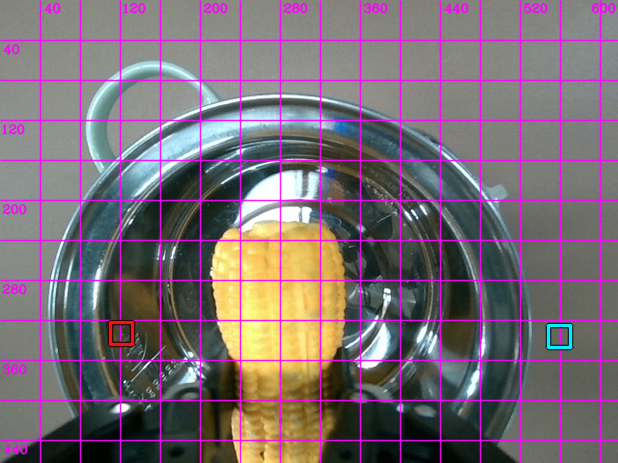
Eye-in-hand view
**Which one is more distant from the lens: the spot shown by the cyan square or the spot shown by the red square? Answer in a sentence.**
Between the spot shown by the red square and the spot shown by the cyan square, the one that lies farther from the camera is the spot shown by the cyan square.

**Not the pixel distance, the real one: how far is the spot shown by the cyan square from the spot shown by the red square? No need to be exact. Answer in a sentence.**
distance from the spot shown by the cyan square to the spot shown by the red square is roughly 0.33 metres

